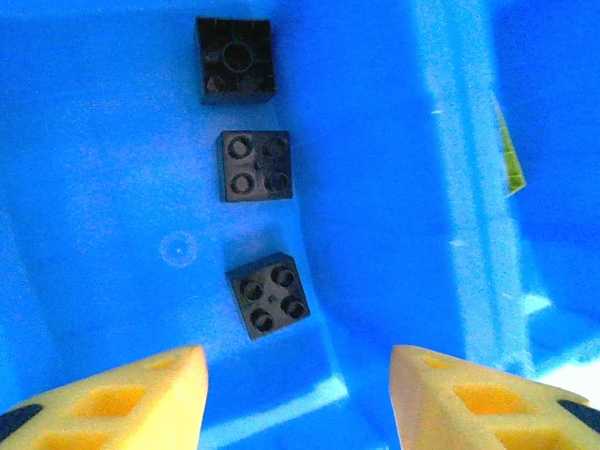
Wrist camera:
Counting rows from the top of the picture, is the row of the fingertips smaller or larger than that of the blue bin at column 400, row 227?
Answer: Larger
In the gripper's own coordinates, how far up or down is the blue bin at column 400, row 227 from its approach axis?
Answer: Up: 22 mm
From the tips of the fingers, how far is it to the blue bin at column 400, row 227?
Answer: About 52 mm
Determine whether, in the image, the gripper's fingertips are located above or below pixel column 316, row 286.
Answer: Below
